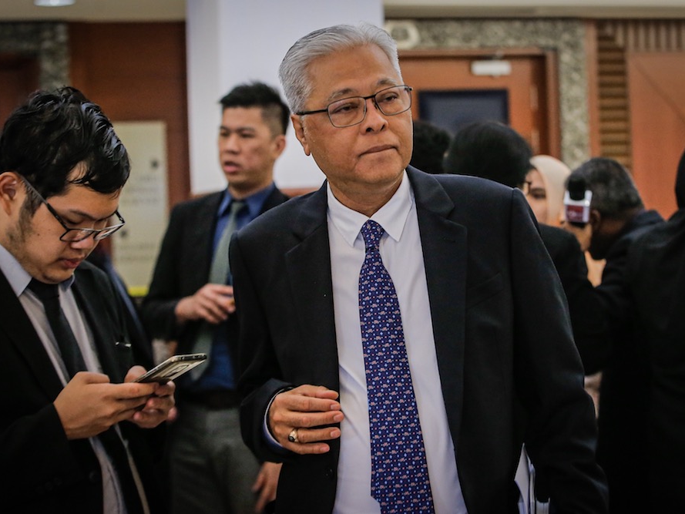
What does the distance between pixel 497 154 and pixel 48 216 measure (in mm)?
1212

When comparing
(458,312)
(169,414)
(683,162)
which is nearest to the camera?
(458,312)

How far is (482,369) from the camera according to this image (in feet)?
5.32

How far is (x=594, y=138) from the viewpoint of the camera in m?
6.20

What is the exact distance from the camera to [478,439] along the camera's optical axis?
1599mm

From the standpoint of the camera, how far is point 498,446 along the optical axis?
5.27ft

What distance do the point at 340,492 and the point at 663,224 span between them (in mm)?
1569

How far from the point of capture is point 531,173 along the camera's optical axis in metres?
3.08

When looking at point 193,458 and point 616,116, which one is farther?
point 616,116

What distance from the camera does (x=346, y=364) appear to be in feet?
5.55

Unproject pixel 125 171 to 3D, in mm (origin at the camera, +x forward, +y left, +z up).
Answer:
(1924, 498, 196)

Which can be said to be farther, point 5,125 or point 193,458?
point 193,458

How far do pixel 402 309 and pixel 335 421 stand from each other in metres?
0.27

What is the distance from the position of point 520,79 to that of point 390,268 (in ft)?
15.8

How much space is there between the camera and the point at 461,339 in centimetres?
160

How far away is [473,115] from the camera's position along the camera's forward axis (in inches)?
240

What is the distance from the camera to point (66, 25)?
5727mm

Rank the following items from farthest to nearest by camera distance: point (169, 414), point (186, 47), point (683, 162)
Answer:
1. point (186, 47)
2. point (683, 162)
3. point (169, 414)

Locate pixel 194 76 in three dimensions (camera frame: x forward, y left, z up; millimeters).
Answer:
(5393, 950, 1158)

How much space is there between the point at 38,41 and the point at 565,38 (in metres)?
3.72

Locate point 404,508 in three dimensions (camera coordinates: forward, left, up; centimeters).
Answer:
(161, -12, -48)

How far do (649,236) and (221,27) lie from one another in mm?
2950

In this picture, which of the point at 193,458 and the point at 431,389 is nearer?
the point at 431,389
